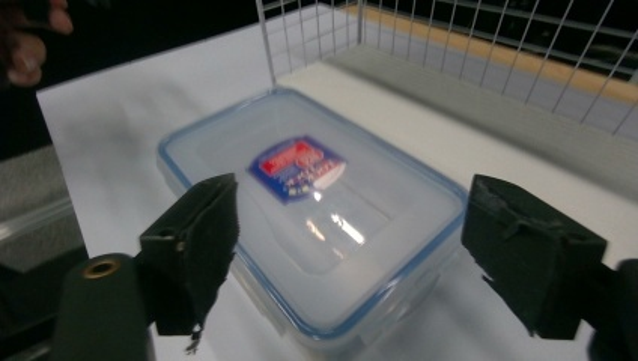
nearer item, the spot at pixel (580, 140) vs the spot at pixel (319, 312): the spot at pixel (319, 312)
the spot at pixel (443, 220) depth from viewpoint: 171 millimeters
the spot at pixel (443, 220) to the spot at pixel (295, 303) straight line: 87 millimeters
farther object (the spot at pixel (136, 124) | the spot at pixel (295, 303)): the spot at pixel (136, 124)
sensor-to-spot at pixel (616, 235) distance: 218 millimeters
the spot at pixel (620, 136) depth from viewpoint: 291 millimeters
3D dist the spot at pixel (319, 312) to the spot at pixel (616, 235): 216 millimeters
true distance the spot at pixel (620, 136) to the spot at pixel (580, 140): 37 millimeters
